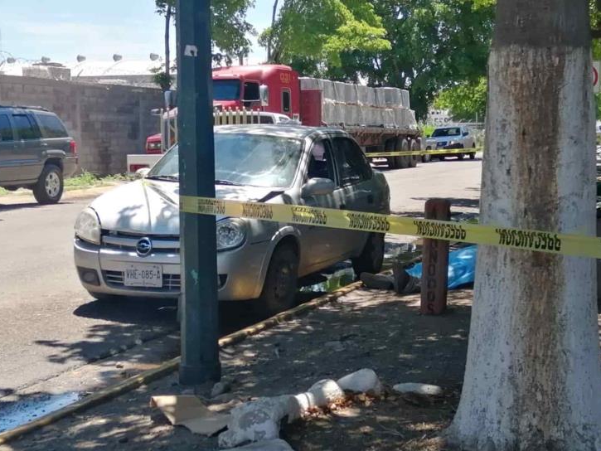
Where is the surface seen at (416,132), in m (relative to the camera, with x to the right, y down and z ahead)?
(4.95, -3.98, 39.23)

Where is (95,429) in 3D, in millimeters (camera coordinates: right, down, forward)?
(-1179, 1177, 5254)

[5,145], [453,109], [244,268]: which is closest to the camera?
[244,268]

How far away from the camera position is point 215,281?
19.8ft

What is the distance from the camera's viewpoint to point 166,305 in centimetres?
888

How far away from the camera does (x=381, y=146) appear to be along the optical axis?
1412 inches

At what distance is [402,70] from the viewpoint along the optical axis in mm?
50312

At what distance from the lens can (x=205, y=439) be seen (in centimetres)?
495

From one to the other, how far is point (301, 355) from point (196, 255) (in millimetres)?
1351

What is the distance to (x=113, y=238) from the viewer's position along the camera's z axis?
7914 mm

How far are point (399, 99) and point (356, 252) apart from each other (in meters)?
28.3

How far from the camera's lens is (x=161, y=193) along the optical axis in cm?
833

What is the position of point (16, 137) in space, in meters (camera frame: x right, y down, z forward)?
(-5.70, -1.77, 18.26)

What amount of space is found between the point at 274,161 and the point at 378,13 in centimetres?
4020

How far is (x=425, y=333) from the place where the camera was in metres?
7.33

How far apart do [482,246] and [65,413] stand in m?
2.68

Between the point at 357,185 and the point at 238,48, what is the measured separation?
23513mm

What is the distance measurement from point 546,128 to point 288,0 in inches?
1201

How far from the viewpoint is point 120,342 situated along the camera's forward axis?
297 inches

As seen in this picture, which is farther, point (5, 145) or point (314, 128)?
point (5, 145)

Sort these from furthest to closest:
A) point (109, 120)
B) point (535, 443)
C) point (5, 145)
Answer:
point (109, 120), point (5, 145), point (535, 443)

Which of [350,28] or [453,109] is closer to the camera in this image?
[350,28]

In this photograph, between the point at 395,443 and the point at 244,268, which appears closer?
the point at 395,443
